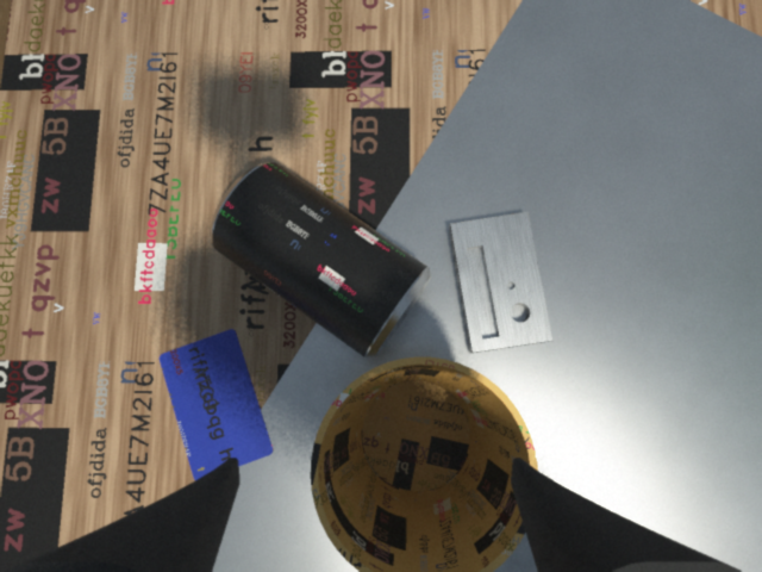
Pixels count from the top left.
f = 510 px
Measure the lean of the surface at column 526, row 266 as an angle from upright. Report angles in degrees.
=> 90 degrees
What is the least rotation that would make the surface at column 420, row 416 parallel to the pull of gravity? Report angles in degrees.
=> 90 degrees
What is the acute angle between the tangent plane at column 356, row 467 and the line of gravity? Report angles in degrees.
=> 7 degrees
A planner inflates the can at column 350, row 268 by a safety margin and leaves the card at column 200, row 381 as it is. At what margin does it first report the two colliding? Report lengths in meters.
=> 0.04 m
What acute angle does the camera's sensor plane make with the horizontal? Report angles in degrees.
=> 9 degrees
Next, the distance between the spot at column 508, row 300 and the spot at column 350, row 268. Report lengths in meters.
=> 0.11 m
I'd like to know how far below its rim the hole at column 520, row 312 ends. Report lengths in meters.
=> 0.01 m
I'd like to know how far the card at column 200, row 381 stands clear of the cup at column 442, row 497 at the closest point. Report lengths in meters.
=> 0.06 m
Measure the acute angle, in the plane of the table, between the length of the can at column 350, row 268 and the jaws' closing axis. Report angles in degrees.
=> 35 degrees
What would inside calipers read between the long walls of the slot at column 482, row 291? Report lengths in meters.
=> 0.01 m
